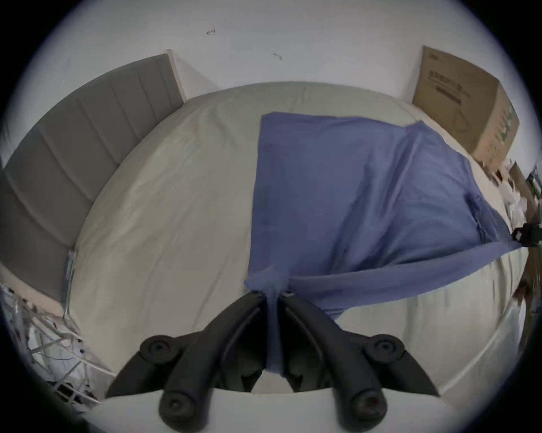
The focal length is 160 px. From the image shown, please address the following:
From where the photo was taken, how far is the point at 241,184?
0.747 feet

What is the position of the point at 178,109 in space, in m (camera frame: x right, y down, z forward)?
(-0.464, -0.540, 0.600)

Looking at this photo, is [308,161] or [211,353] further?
[308,161]

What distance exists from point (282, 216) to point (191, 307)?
0.148 m

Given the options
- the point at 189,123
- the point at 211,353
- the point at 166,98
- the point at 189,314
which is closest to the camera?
the point at 211,353

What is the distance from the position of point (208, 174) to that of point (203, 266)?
15.6 cm

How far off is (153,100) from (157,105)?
0.128 ft

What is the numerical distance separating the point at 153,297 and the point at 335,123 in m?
0.464

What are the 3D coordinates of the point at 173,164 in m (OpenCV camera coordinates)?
(-0.206, -0.112, 0.288)

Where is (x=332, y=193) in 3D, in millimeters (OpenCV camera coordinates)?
(82, -32, 201)

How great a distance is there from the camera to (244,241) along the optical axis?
7.07 inches

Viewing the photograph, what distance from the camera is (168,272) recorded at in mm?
166

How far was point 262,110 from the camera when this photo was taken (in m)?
0.393

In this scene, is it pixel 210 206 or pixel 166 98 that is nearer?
pixel 210 206

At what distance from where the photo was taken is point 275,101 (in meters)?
0.443

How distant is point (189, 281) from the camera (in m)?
0.159

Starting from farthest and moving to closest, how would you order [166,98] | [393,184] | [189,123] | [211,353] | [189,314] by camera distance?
[166,98], [189,123], [393,184], [189,314], [211,353]

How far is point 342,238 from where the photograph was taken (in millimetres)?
167

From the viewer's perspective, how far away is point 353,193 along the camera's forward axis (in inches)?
7.82

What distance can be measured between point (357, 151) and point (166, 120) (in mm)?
735

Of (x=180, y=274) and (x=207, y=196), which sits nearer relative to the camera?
(x=180, y=274)

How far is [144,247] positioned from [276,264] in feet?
0.640

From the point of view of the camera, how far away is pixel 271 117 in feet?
1.150
